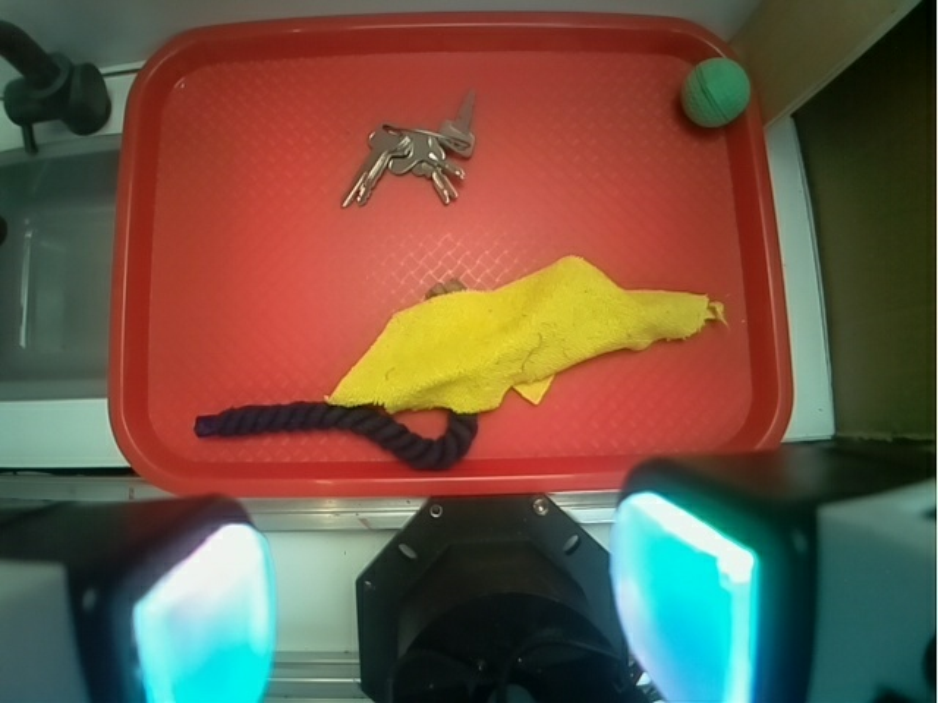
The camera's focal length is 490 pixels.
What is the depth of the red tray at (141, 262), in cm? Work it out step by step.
True span ≈ 40.9 cm
Edges: (113, 265), (777, 243)
Span in the image = √((777 − 113)² + (265 − 243)²) = 664 px
Distance from the camera = focal length × true span / span in the image = 490 × 40.9 / 664 = 30.2 cm
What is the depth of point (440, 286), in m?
0.29
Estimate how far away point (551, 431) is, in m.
0.29
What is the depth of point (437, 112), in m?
0.31
